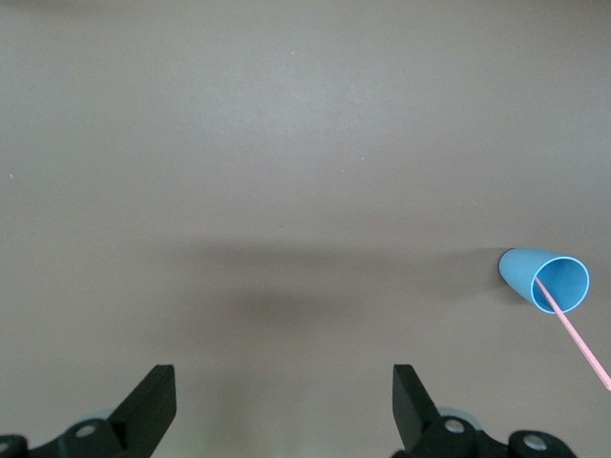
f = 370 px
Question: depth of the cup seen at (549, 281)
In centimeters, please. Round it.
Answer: The depth is 53cm.

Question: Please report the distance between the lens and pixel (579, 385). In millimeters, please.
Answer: Approximately 614mm.

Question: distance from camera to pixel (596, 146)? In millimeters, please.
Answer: Pixel (596, 146) sits about 540mm away.

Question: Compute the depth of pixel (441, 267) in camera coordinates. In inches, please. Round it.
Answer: Estimated at 22in.

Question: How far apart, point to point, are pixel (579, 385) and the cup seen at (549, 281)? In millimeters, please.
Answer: approx 227mm

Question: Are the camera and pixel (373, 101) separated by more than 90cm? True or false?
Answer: False.

